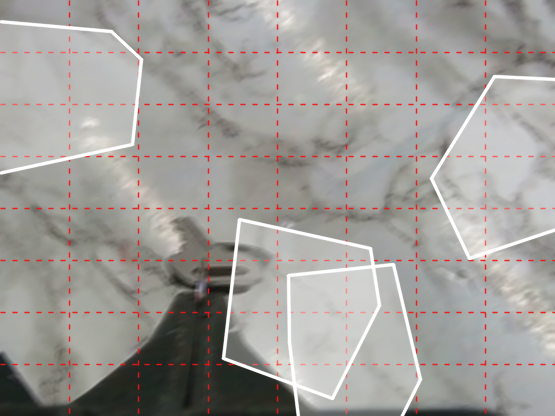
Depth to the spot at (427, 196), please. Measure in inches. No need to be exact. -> 11
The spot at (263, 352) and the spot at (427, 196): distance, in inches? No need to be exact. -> 4
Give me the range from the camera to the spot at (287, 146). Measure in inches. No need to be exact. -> 11
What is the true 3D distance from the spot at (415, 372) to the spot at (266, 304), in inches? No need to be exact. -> 3
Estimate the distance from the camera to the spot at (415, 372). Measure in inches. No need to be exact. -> 11
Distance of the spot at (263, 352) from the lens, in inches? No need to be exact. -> 11
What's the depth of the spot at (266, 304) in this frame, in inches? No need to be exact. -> 11
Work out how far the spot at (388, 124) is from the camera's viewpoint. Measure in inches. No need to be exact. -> 11
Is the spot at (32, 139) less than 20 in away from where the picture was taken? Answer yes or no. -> yes
